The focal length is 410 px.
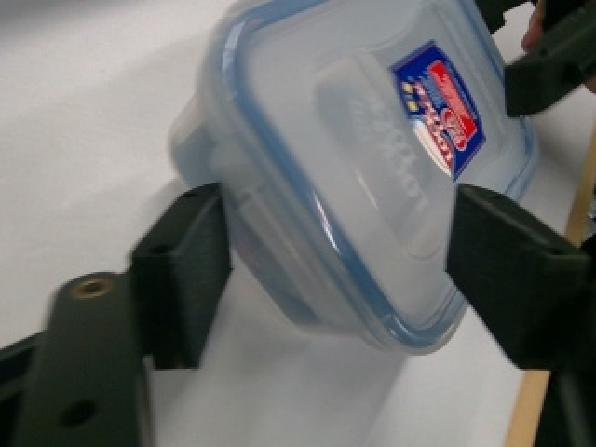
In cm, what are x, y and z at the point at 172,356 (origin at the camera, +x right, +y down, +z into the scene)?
(-2.1, 2.3, 7.0)

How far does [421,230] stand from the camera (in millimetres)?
105

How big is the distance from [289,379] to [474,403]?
0.255 ft

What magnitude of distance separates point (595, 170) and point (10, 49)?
1.098 ft

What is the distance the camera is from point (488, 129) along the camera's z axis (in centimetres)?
14.4

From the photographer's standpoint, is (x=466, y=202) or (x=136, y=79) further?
(x=136, y=79)

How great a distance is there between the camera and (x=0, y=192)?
0.374 ft

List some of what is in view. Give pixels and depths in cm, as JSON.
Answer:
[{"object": "box", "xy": [356, 159], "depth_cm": 9.7}]

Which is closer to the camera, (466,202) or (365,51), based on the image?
(466,202)

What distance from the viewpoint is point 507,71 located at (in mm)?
134

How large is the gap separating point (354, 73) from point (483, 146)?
6.1 centimetres

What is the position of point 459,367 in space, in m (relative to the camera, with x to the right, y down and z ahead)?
(0.063, 0.057, 0.156)

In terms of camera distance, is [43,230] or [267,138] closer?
[267,138]

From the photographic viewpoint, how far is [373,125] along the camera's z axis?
10.3 centimetres

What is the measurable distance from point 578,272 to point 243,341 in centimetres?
9.2

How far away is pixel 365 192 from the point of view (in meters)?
0.096

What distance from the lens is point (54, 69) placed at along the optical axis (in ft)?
0.445

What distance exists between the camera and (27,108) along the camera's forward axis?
12.7cm
